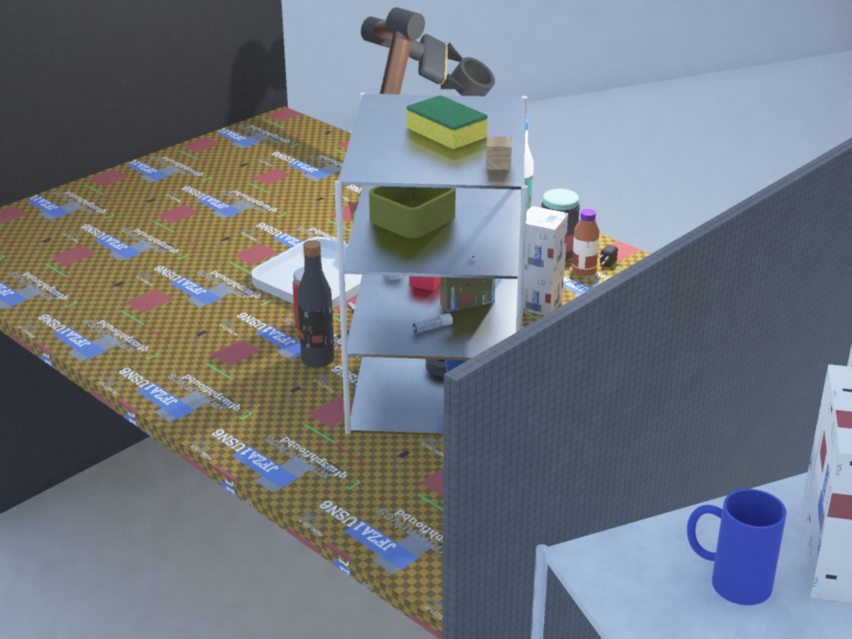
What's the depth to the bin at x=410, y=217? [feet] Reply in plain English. It's roughly 6.6 ft from the lens.
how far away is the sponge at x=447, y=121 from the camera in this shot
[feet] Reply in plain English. Depth: 6.5 ft.
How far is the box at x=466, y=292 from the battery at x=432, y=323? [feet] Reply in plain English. Estimated: 0.3 ft.
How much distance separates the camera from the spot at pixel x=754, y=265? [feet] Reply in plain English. Close to 6.4 ft.
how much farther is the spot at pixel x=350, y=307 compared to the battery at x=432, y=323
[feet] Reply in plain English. 1.2 ft.
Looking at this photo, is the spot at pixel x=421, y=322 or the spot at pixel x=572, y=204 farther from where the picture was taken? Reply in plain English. The spot at pixel x=572, y=204 is farther.
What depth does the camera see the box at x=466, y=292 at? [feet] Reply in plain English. About 7.0 ft.
